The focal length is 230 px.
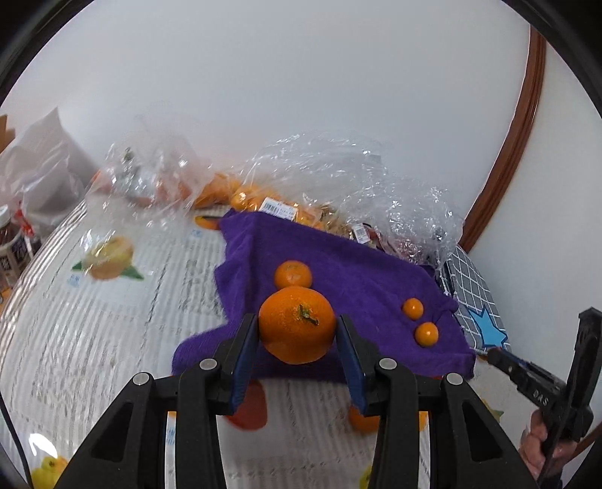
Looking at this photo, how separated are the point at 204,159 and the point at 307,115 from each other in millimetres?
214

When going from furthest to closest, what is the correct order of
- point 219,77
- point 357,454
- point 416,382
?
1. point 219,77
2. point 357,454
3. point 416,382

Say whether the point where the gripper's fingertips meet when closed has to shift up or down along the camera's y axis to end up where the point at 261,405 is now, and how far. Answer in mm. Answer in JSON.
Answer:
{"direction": "down", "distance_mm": 79}

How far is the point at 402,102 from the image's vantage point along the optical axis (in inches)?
15.06

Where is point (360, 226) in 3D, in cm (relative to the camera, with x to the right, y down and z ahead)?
(11.8, -6.4, 41.6)

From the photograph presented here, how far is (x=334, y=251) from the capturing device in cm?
35.6

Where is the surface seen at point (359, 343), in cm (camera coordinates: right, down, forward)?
(2.6, 3.4, 9.0)

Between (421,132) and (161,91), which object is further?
(421,132)

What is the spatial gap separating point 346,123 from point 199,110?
289mm

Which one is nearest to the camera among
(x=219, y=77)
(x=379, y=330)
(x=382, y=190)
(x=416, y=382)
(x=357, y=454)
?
(x=416, y=382)

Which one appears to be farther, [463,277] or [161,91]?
[463,277]

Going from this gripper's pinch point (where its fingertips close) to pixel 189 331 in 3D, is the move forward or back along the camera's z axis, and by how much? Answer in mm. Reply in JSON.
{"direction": "forward", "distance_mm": 50}

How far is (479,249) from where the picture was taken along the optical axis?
60.5 cm

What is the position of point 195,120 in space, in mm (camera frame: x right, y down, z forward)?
(-190, -260, 343)

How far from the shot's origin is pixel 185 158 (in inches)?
10.41

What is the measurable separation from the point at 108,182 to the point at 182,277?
0.148 m

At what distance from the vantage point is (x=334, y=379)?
0.636ft

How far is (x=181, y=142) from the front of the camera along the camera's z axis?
0.255 metres

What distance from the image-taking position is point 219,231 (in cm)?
30.9

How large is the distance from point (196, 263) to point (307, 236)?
16.4 centimetres

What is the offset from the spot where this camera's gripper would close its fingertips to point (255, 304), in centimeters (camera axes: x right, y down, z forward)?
(-4.2, 0.9, 9.9)

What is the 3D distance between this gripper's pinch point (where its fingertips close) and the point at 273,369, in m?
0.072

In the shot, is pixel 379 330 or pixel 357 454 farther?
pixel 379 330

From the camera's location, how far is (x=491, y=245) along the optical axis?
22.05 inches

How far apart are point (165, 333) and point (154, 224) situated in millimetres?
154

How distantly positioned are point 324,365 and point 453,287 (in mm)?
363

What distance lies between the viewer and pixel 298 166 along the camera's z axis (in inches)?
15.54
